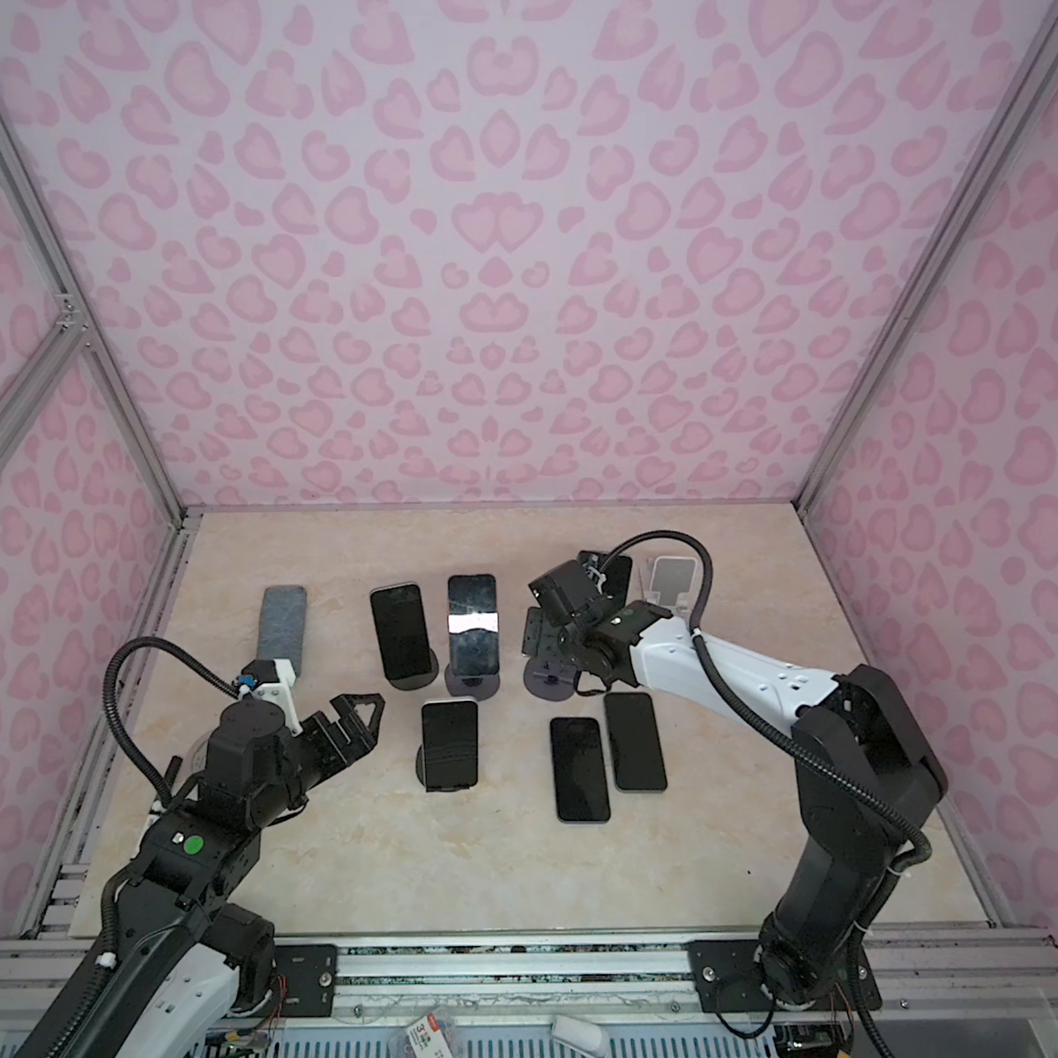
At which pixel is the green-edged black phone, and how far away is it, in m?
(631, 717), 0.948 m
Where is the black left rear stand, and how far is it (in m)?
(415, 681), 1.002 m
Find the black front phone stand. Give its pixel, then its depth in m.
(428, 788), 0.861 m
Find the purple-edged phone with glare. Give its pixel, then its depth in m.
(473, 621), 0.944 m
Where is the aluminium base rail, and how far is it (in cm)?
(933, 976), 76.4 cm
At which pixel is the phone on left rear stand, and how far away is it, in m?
(399, 614), 0.913 m
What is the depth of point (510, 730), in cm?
94.8
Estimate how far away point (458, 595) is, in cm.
93.4
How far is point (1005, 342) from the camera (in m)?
0.83
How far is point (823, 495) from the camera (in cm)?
122.2
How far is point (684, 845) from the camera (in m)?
0.85
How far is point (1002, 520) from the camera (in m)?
0.84
